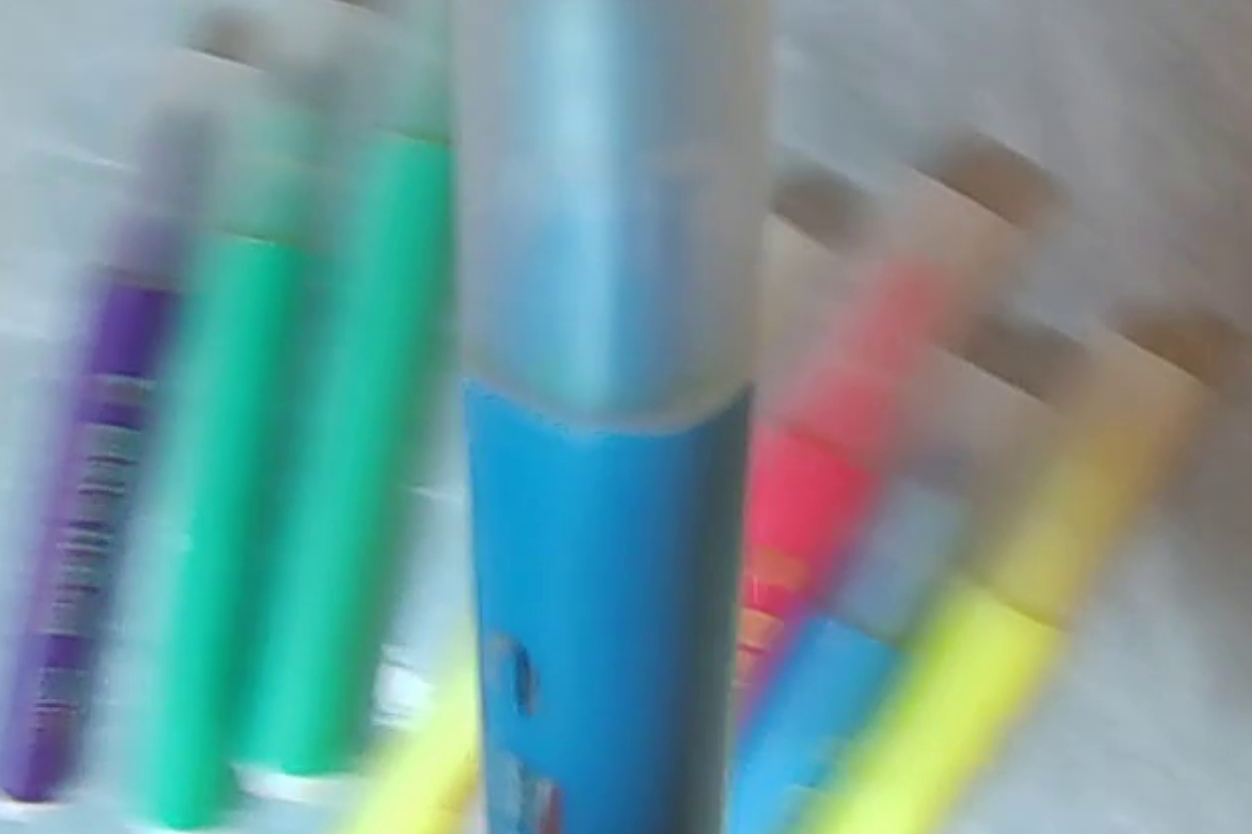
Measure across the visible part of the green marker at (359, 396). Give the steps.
Physical size ≈ 1.8 cm
Edge pixels: (303, 385), (424, 409)
Size in pixels = √((424 - 303)² + (409 - 385)²) = 123 px
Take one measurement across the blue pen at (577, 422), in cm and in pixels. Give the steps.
Physical size ≈ 1.4 cm
Edge pixels: (466, 421), (745, 425)
Size in pixels = √((745 - 466)² + (425 - 421)²) = 279 px
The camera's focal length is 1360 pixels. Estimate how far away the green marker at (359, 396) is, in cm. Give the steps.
Distance = focal length · physical size / size in pixels = 1360 · 1.8 / 123 = 19.9 cm
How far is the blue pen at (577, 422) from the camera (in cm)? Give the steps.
Distance = focal length · physical size / size in pixels = 1360 · 1.4 / 279 = 6.8 cm
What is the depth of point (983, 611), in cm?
16.2
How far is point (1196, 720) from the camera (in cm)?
15.9
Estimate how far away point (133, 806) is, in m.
0.205
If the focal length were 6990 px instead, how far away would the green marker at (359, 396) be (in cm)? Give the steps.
Distance = focal length · physical size / size in pixels = 6990 · 1.8 / 123 = 102.3 cm
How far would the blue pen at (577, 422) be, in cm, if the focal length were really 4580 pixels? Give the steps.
Distance = focal length · physical size / size in pixels = 4580 · 1.4 / 279 = 23.0 cm
